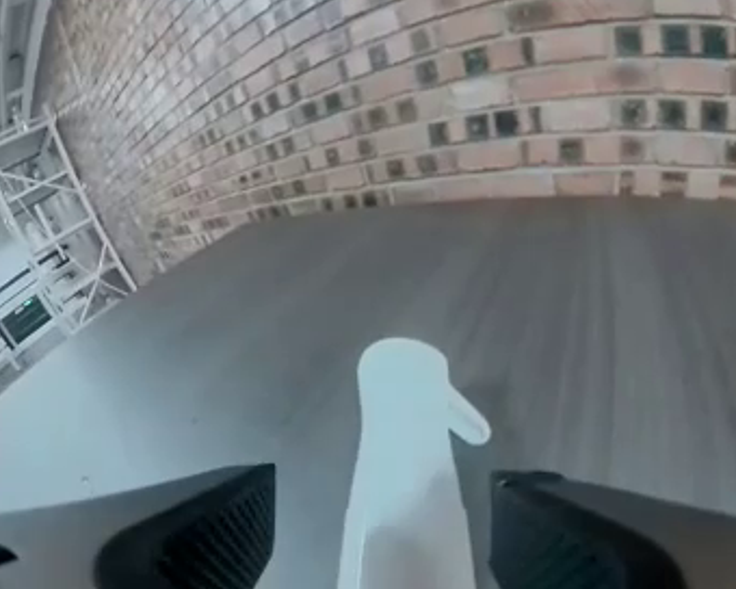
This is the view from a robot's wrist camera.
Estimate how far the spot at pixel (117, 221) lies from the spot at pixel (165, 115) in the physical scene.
137.5 cm
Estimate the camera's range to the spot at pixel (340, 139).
76.0 cm
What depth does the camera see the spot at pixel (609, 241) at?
33.0 cm
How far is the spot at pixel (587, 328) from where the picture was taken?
23.1 cm
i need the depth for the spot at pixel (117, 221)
199.8 cm
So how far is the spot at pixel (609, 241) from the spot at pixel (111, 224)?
291.3 cm
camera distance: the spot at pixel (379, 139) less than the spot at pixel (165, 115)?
Yes
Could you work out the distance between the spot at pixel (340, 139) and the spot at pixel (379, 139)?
11.1 cm
